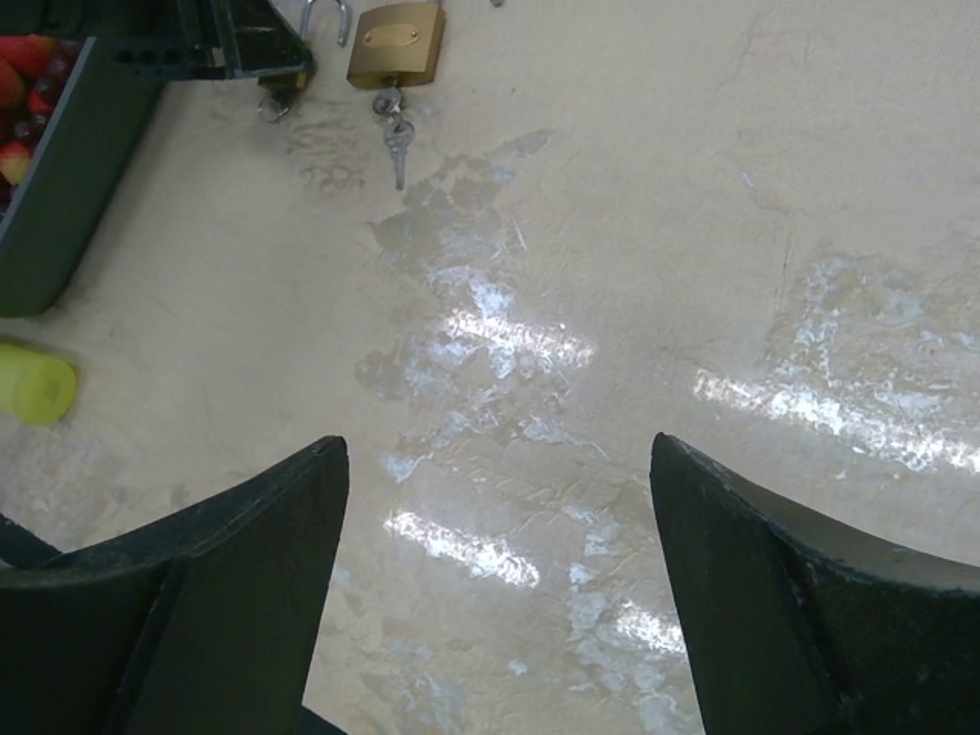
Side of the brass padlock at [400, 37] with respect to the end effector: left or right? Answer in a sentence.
With respect to the fingers, the brass padlock at [400, 37] is located on the left.
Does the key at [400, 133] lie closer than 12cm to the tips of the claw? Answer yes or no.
No.
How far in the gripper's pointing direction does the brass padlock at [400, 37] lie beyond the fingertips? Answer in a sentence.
Projected onto the approach axis, the distance from the fingertips to the brass padlock at [400, 37] comes to 11.9in.
